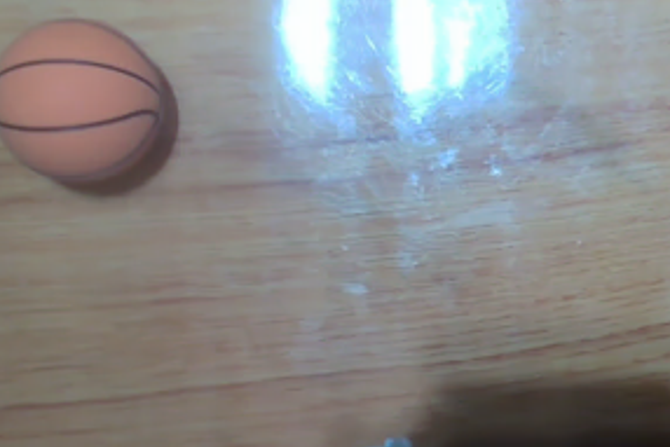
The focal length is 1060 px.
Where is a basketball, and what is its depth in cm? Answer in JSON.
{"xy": [76, 85], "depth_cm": 36.8}
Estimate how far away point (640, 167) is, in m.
0.426
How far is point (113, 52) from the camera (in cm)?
37.7
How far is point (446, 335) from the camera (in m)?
0.429
